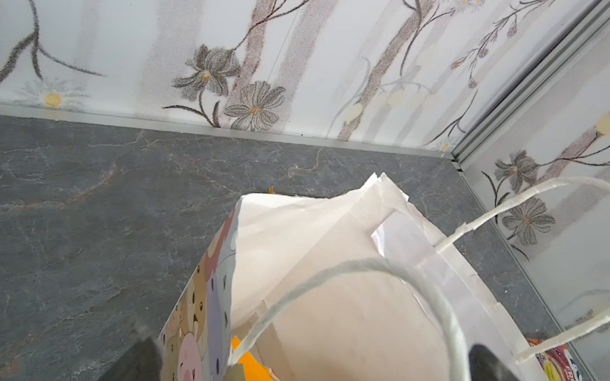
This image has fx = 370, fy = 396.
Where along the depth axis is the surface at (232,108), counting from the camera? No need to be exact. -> 61 cm
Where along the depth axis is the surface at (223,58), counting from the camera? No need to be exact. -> 53 cm
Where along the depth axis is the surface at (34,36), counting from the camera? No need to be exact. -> 42 cm
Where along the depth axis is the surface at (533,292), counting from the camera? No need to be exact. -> 75 cm
